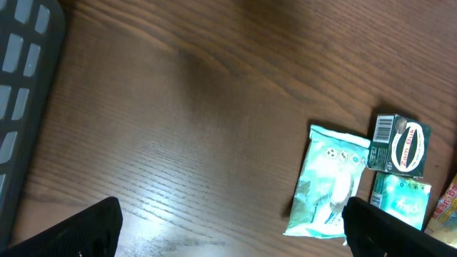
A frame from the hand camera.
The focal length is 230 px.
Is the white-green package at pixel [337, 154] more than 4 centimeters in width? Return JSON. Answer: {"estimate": true}
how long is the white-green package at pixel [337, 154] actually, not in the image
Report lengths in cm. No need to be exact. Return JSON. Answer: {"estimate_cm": 12}
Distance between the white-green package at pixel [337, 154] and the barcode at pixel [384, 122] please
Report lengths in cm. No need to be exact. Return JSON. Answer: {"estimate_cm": 7}
